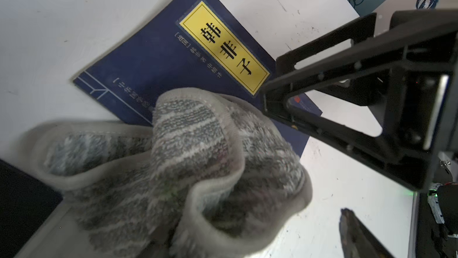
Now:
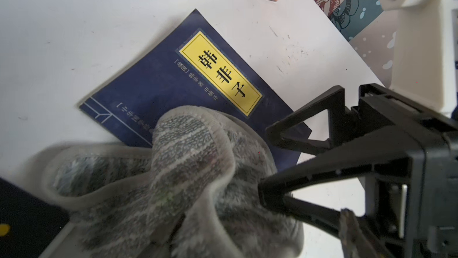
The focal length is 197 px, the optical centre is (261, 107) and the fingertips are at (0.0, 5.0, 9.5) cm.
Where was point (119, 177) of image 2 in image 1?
[117, 156]
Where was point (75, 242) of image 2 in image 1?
[72, 222]
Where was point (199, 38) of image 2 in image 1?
[201, 9]
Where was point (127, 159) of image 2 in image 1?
[125, 137]
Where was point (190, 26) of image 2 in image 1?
out of view
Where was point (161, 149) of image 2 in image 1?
[166, 136]
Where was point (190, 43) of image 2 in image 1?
[191, 15]
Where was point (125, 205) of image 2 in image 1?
[124, 186]
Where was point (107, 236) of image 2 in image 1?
[105, 217]
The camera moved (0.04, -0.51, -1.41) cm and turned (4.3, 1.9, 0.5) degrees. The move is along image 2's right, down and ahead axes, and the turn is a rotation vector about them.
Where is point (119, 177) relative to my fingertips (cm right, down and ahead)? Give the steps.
Same point in image 1: (117, 156)
Lens distortion: small
Corrected for the turn = (117, 156) rotated by (-4.3, -1.9, -0.5) degrees = (104, 175)
Disparity in x = 104 - 119 = -15 px
Pixels from centre = 104 - 261 = -157 px
Depth = (focal length * move right - pixels from centre * move ahead) / disparity = (197 * 0.04 - (-157) * (-1.41)) / (-15) = (7.88 - 221.37) / (-15) = -213.49 / (-15) = 14.2 cm
Right of the camera: about -10.3 cm
Down from the camera: about 4.7 cm
From the fingertips = (right, down, depth) - fingertips = (-10.3, 4.7, 14.2) - (0.0, 5.0, 9.5) = (-10.3, -0.3, 4.7) cm
If I closed now, would that point be between the fingertips? no
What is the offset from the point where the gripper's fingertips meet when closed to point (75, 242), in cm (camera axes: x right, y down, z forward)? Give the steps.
Same point in image 1: (72, 222)
Lens distortion: small
Corrected for the turn = (72, 222) rotated by (-4.3, -1.9, -0.5) degrees = (50, 249)
Disparity in x = 50 - 75 = -25 px
Pixels from centre = 50 - 261 = -211 px
Depth = (focal length * move right - pixels from centre * move ahead) / disparity = (197 * 0.04 - (-211) * (-1.41)) / (-25) = (7.88 - 297.51) / (-25) = -289.63 / (-25) = 11.6 cm
Right of the camera: about -11.0 cm
Down from the camera: about 7.5 cm
From the fingertips = (right, down, depth) - fingertips = (-11.0, 7.5, 11.6) - (0.0, 5.0, 9.5) = (-11.0, 2.5, 2.1) cm
If I closed now, would that point be between the fingertips? no
